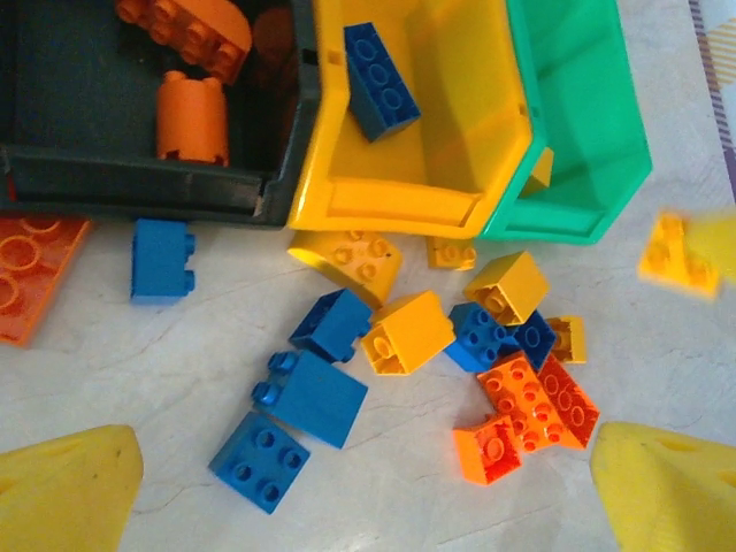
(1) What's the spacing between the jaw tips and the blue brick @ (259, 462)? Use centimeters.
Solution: The blue brick @ (259, 462) is 12.5 centimeters away.
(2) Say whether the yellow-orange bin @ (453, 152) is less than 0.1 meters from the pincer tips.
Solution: no
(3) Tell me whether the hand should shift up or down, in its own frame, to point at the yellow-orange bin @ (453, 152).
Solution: The gripper should go up.
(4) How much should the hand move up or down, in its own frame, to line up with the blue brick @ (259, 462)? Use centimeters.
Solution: For the arm to point straight at the blue brick @ (259, 462), its up/down shift in the gripper's frame is 8.8 centimeters down.
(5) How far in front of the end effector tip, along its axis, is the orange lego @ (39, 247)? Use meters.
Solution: 0.092 meters forward.
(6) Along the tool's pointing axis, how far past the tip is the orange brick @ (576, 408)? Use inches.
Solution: About 6.5 inches.
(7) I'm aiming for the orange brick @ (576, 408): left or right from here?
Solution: Right.
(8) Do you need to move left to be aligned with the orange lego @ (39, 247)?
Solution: yes
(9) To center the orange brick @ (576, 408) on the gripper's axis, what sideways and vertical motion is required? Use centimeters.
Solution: Move the gripper 14.6 centimeters right and 14.1 centimeters down.
